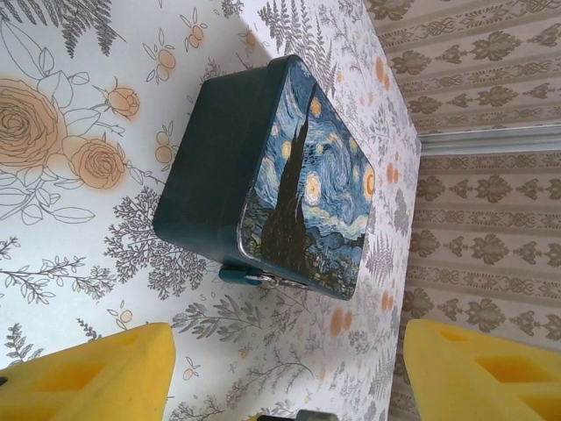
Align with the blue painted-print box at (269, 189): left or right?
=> Left.
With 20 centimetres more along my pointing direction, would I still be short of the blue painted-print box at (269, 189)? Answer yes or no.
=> No.
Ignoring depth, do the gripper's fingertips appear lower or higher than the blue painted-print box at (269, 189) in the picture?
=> Lower.
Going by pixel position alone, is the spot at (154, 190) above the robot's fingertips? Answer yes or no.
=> Yes.
